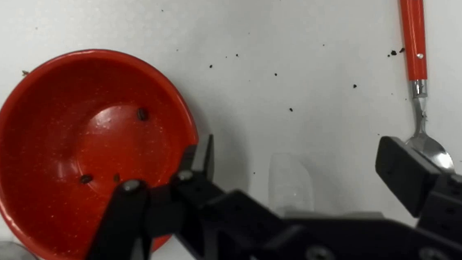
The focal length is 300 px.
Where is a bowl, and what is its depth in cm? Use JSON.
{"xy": [98, 145], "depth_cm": 28.5}
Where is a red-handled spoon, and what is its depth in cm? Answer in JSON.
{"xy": [415, 35], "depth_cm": 25.2}
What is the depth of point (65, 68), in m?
0.237
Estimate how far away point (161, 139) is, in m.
0.281
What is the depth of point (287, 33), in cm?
27.3
